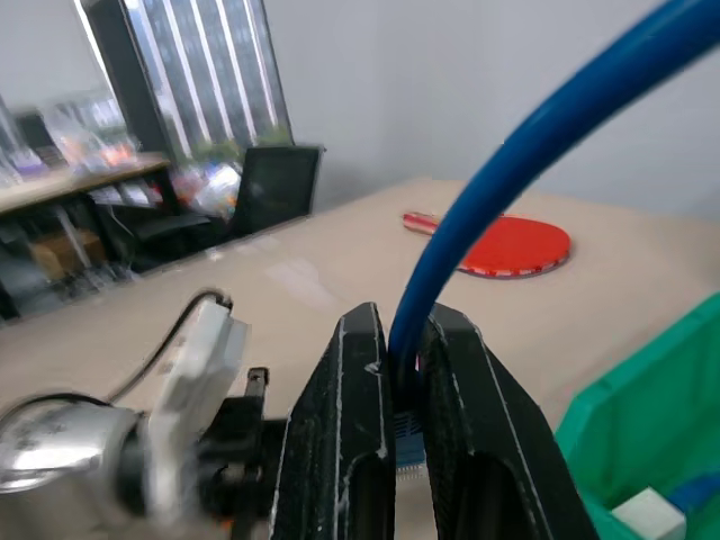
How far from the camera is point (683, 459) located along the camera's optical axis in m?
0.25

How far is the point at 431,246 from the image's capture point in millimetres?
64

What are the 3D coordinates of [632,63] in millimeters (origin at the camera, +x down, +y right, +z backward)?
(-22, 28, -45)

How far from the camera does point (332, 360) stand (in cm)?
7.2

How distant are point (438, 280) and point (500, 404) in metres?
0.02

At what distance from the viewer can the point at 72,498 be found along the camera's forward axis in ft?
0.62

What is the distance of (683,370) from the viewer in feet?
0.80

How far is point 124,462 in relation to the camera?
194mm

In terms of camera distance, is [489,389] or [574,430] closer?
[489,389]

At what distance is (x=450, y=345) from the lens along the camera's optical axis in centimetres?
7.3

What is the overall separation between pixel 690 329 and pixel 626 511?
0.11 m

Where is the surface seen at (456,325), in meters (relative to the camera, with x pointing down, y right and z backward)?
(0.009, 0.018, -0.079)

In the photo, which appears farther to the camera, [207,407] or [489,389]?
[207,407]

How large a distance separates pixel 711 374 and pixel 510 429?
273 millimetres

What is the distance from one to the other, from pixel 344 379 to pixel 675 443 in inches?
10.62

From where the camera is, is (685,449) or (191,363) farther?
(685,449)

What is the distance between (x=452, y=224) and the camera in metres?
0.06

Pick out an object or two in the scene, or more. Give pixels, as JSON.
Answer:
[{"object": "blue cable", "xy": [505, 181]}]
